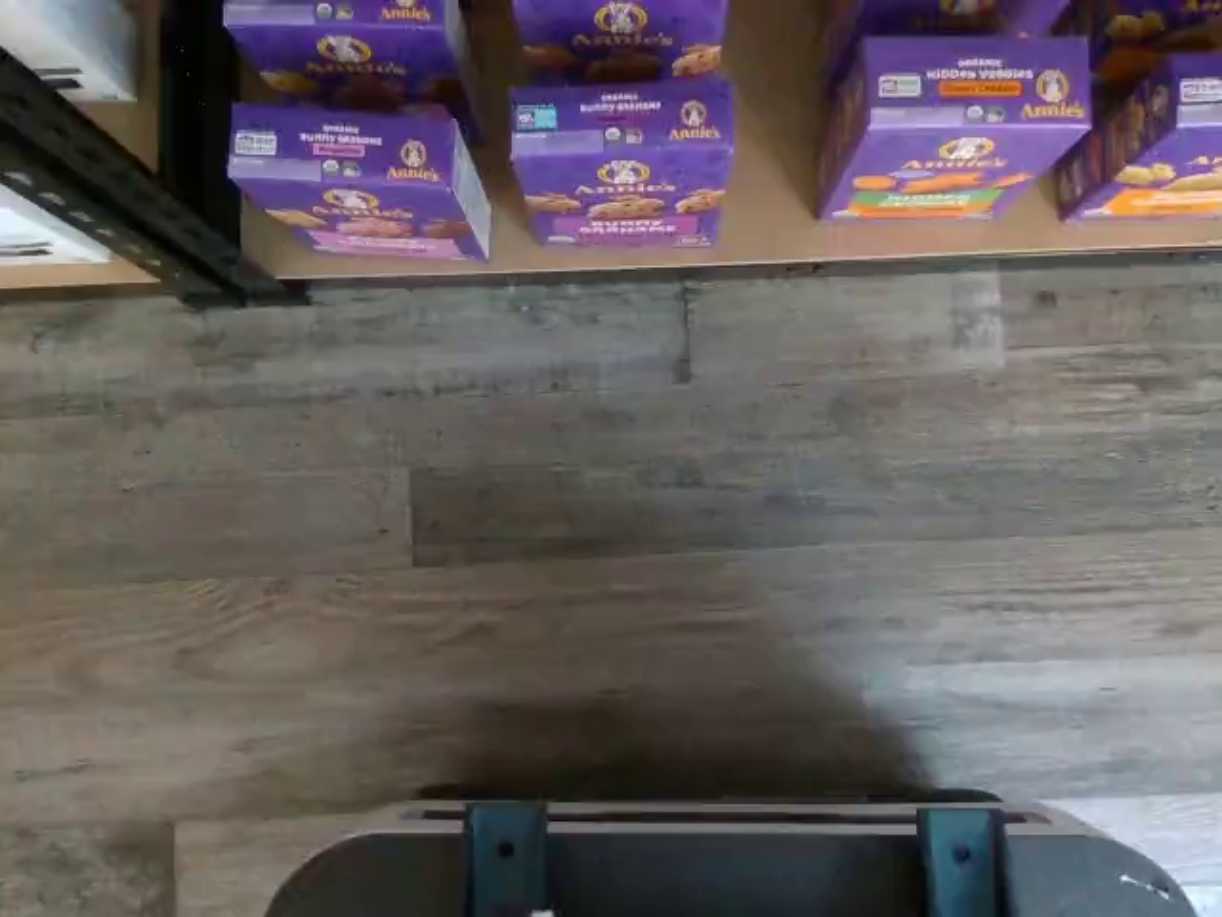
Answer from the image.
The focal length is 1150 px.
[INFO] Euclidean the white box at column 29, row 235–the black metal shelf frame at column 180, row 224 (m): 0.148
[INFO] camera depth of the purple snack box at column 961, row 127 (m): 0.708
